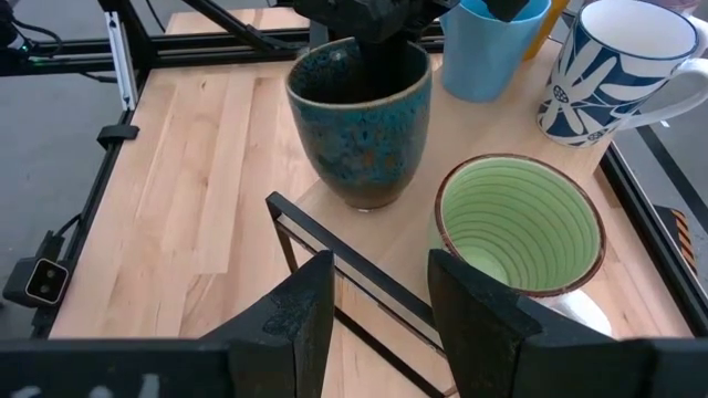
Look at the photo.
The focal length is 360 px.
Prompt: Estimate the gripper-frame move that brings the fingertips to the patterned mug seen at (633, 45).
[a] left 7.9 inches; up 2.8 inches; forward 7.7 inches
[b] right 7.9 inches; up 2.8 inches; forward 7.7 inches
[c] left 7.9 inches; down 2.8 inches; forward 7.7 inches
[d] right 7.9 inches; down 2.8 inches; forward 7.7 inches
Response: [b] right 7.9 inches; up 2.8 inches; forward 7.7 inches

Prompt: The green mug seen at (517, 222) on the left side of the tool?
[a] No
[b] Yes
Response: [a] No

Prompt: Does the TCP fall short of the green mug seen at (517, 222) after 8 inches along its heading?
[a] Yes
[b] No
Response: [b] No

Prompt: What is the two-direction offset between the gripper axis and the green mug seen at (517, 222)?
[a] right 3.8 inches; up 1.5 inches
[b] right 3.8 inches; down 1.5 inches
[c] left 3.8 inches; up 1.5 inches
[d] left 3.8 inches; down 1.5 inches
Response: [b] right 3.8 inches; down 1.5 inches

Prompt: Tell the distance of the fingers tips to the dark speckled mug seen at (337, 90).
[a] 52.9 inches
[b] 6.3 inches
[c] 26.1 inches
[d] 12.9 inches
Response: [b] 6.3 inches

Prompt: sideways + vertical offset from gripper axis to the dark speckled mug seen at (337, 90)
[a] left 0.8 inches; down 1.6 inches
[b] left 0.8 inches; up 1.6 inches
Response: [b] left 0.8 inches; up 1.6 inches

